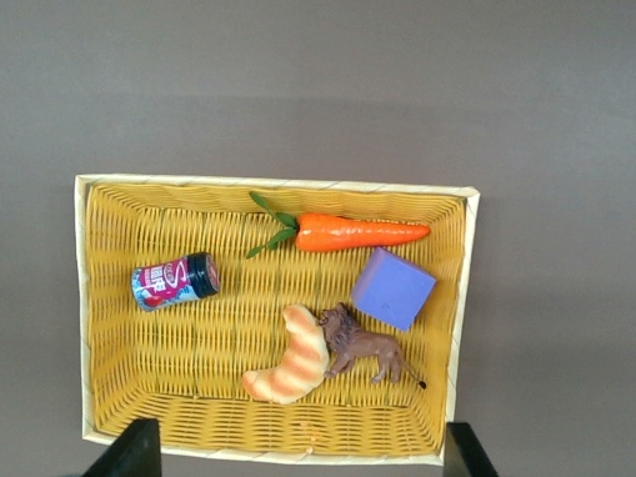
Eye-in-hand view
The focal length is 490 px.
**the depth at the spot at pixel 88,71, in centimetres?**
Approx. 52.8 centimetres.

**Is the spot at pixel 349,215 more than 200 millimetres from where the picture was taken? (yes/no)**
Yes.

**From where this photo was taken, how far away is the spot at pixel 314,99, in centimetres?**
Approx. 52.2 centimetres.

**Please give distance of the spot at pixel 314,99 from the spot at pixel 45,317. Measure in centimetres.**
Approx. 39.2 centimetres.

